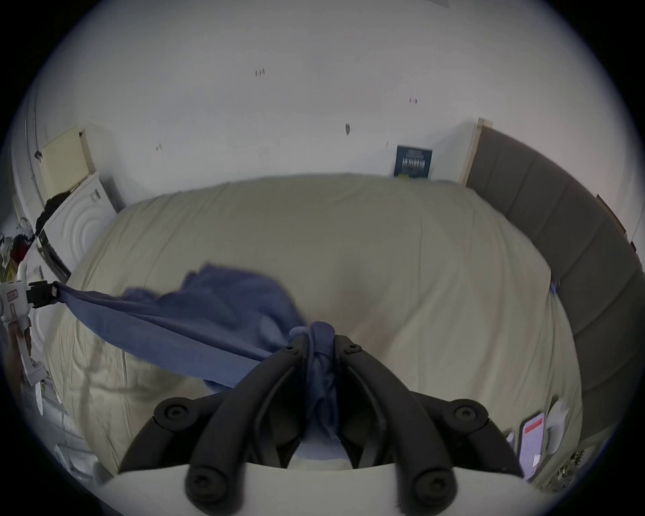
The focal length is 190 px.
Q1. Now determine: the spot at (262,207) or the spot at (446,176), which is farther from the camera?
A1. the spot at (446,176)

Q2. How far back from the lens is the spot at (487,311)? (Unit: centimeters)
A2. 27.0 centimeters

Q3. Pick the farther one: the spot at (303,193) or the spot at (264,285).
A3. the spot at (303,193)

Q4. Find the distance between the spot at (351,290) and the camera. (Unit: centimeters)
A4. 33.5 centimeters

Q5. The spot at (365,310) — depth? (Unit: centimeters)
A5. 30.7 centimeters

